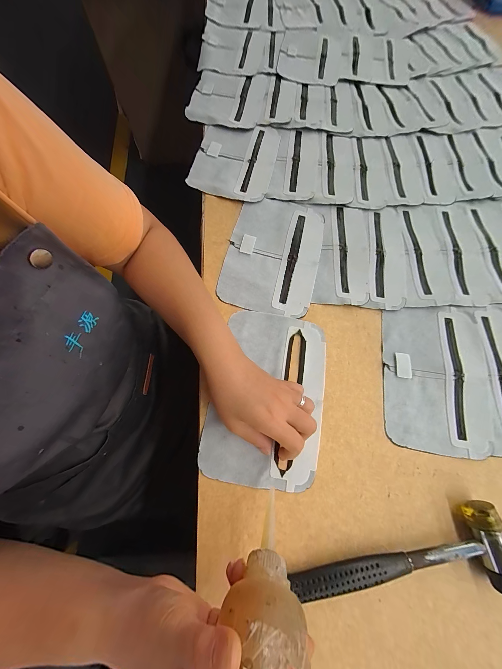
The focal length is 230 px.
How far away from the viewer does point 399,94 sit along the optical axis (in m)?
0.489

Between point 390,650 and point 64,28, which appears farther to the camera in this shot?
point 64,28

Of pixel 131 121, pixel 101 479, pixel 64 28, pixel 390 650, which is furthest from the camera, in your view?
pixel 131 121

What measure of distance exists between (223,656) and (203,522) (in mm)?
119

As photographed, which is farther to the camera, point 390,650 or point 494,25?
point 494,25

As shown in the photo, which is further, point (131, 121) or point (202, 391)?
point (131, 121)

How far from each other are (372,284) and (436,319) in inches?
3.97

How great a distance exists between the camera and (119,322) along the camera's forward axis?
0.259m

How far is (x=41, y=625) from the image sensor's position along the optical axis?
0.574ft

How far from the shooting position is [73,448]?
301mm

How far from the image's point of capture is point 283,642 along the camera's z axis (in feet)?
0.429

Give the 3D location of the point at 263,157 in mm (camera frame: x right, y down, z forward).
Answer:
(22, -307, 401)

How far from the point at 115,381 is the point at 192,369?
0.182 meters

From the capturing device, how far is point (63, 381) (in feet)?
0.672

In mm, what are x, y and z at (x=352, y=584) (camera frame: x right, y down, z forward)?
(93, 230, 213)

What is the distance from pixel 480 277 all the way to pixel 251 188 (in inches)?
14.59

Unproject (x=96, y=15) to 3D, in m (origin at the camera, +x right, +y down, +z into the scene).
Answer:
(-0.499, -1.033, 0.749)

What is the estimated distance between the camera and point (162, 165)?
3.834ft

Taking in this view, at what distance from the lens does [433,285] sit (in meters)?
0.334

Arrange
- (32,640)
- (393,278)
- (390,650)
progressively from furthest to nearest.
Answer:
(393,278), (390,650), (32,640)

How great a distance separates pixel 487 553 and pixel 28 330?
1.498 feet

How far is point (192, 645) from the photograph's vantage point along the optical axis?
0.132 m

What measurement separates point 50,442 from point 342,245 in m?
0.424
